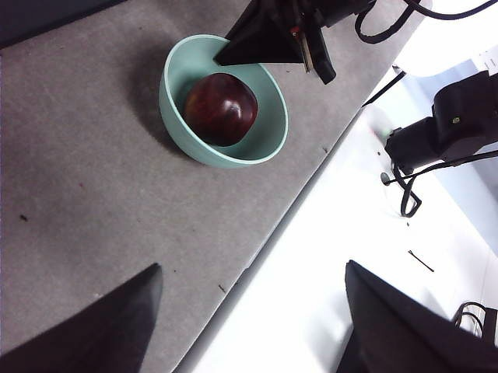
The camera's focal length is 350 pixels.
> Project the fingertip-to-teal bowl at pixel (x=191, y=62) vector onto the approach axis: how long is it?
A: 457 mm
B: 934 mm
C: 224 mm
C: 224 mm
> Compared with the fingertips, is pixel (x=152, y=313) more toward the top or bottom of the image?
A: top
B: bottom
B: bottom
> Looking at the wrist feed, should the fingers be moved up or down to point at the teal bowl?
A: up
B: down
A: up
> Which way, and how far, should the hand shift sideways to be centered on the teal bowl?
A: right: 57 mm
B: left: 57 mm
B: left: 57 mm
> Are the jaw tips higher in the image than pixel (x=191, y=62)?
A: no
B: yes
A: no
